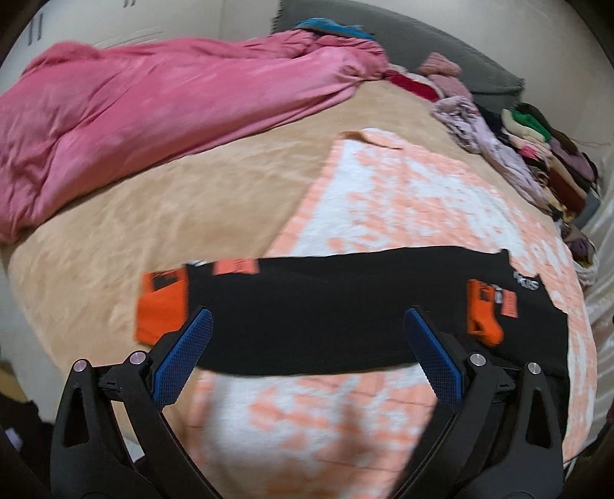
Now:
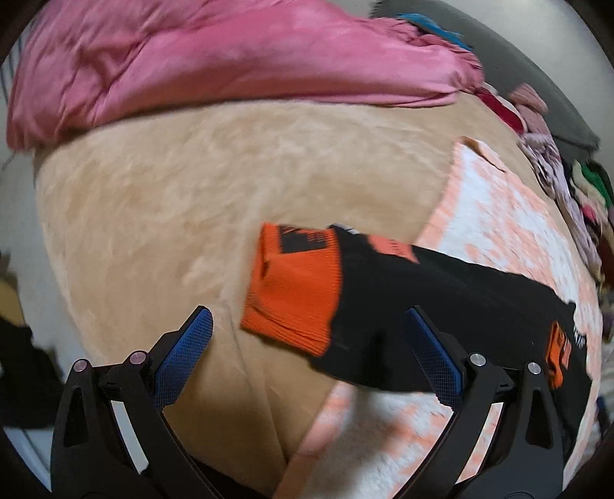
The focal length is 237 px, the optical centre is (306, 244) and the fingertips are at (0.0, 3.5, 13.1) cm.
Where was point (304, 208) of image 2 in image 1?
[174, 254]
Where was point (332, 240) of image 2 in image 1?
[181, 275]
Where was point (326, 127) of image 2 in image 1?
[196, 177]
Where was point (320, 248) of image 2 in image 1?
[173, 282]
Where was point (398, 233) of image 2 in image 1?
[249, 251]
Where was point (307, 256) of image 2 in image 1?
[164, 290]
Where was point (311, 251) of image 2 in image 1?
[167, 286]
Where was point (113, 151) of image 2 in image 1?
[56, 241]
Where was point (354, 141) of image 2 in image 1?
[218, 182]
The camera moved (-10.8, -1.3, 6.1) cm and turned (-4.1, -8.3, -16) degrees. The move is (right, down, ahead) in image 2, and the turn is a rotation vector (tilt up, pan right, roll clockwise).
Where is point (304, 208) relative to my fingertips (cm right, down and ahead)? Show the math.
Match in image 1: (174, 254)
Lens distortion: too large to triangulate
Depth by eye: about 19.8 cm
Right of the camera = (x - centre x) * depth / focal length = (304 - 306) * 19.8 / 237 = -0.2 cm
Down from the camera = (y - centre y) * depth / focal length = (208 - 244) * 19.8 / 237 = -3.0 cm
From the fingertips = (right, down, depth) - fingertips = (-0.2, -3.0, 19.8) - (0.0, 3.5, 13.1) = (-0.2, -6.5, 6.7) cm
If I closed now, would that point be between the fingertips? no
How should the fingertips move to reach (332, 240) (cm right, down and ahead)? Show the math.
Match in image 1: (181, 275)
Lens distortion: too large to triangulate
Depth by eye: about 16.0 cm
Right of the camera = (x - centre x) * depth / focal length = (332 - 306) * 16.0 / 237 = 1.8 cm
Down from the camera = (y - centre y) * depth / focal length = (240 - 244) * 16.0 / 237 = -0.3 cm
From the fingertips = (right, down, depth) - fingertips = (1.8, -0.3, 16.0) - (0.0, 3.5, 13.1) = (1.8, -3.8, 2.9) cm
If I closed now, would that point be between the fingertips? no
